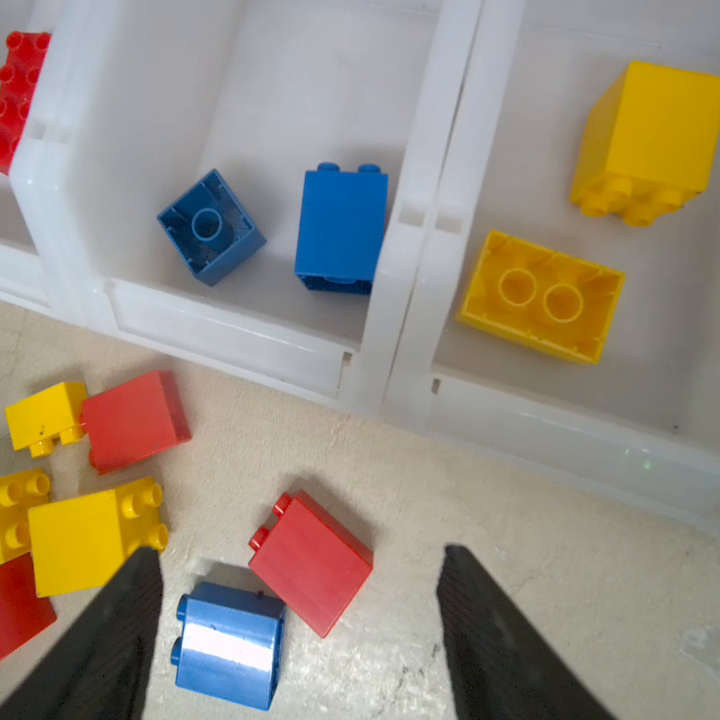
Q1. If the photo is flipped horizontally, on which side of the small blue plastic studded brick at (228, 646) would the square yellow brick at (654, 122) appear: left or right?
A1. left

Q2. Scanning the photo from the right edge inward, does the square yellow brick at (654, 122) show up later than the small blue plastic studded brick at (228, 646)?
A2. no

